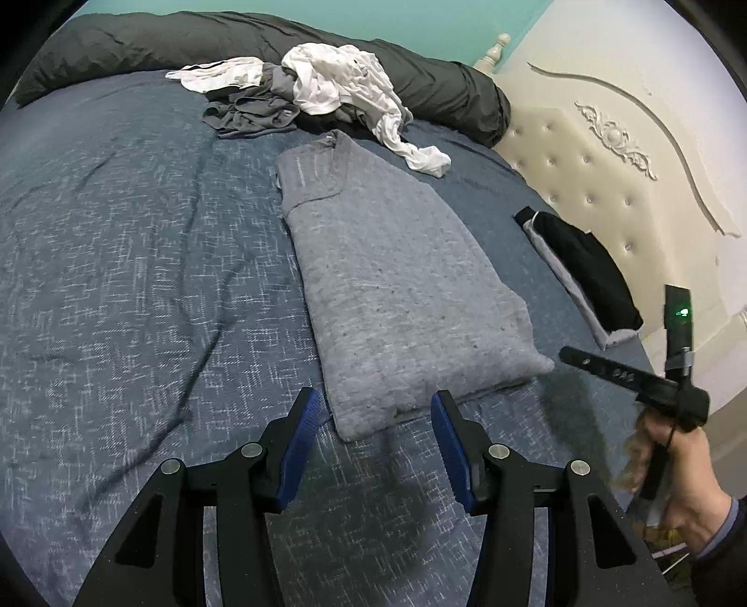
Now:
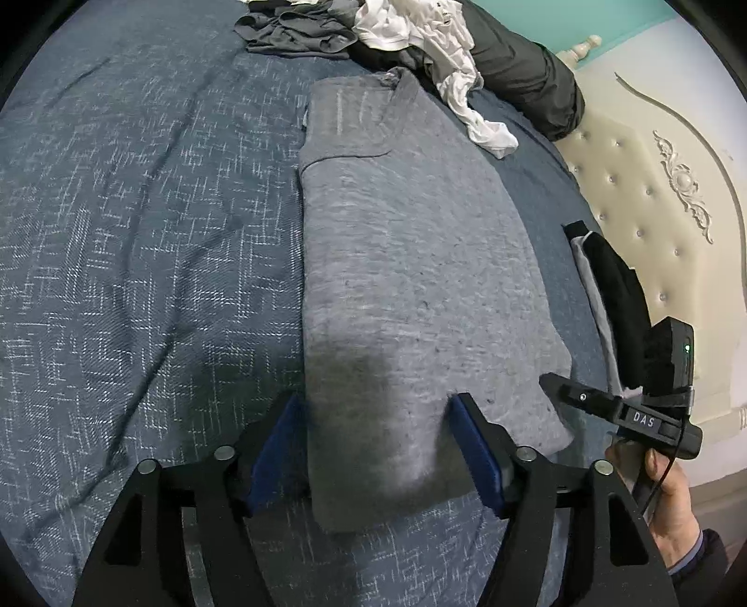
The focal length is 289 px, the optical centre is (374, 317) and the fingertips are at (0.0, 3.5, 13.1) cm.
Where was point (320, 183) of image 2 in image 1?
[299, 220]
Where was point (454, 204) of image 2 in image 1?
[396, 216]
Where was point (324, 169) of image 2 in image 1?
[299, 211]
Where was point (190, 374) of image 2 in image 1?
[236, 348]
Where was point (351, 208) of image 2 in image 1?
[322, 228]
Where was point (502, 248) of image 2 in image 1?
[440, 236]
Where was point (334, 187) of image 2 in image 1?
[308, 219]
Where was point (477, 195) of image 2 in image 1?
[413, 206]
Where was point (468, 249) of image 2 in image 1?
[413, 242]
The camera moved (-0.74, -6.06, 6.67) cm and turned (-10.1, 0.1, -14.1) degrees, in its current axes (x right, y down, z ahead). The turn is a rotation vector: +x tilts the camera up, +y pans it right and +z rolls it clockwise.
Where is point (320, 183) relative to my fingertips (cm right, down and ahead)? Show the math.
In image 1: (299, 220)
Lens distortion: small
Without the rotation = (299, 220) rotated by (10.1, -0.1, 14.1) degrees = (327, 142)
Disparity in y = 142 - 183 = -41 px
Pixels from centre = 142 - 317 = -175 px
Depth = (focal length * move down - pixels from centre * move ahead) / disparity = (289 * (-6.06) - (-175) * 6.67) / (-41) = (-1751.34 - (-1167.25)) / (-41) = -584.09 / (-41) = 14.2 cm
Right of the camera ~ -2.9 cm
Down from the camera ~ -7.2 cm
Offset = (right, down, depth) - fingertips = (-2.9, -7.2, 14.2) - (0.0, 3.5, 13.1) = (-2.9, -10.7, 1.1) cm
If I closed now, would that point be between the fingertips? no
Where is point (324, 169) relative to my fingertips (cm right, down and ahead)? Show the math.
In image 1: (299, 211)
Lens distortion: noticeable, but triangulation still works here
Without the rotation = (299, 211) rotated by (10.1, -0.1, 14.1) degrees = (329, 132)
Disparity in y = 132 - 169 = -37 px
Pixels from centre = 132 - 317 = -185 px
Depth = (focal length * move down - pixels from centre * move ahead) / disparity = (289 * (-6.06) - (-185) * 6.67) / (-37) = (-1751.34 - (-1233.95)) / (-37) = -517.39 / (-37) = 14.0 cm
Right of the camera ~ -2.8 cm
Down from the camera ~ -8.0 cm
Offset = (right, down, depth) - fingertips = (-2.8, -8.0, 14.0) - (0.0, 3.5, 13.1) = (-2.8, -11.5, 0.9) cm
If I closed now, would that point be between the fingertips? no
